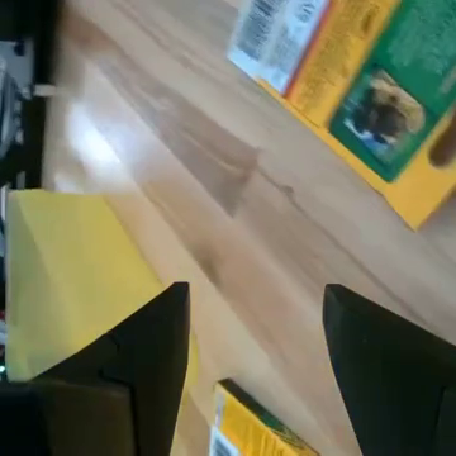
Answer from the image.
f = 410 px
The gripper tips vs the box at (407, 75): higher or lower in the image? lower
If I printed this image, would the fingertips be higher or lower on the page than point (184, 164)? lower
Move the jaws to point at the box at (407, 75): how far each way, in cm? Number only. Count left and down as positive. (-4.7, -5.6)
